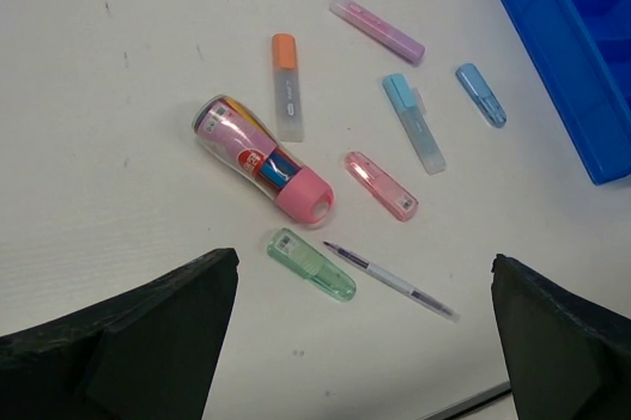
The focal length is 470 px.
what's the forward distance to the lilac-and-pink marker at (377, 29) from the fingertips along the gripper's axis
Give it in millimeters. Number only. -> 404
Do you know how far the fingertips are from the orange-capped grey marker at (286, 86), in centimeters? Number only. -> 34.2
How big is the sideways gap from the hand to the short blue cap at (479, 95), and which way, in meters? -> 0.117 right
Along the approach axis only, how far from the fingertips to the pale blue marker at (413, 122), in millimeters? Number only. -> 304
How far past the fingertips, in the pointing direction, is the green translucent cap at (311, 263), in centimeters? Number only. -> 13.6
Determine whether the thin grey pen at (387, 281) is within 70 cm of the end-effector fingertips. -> yes
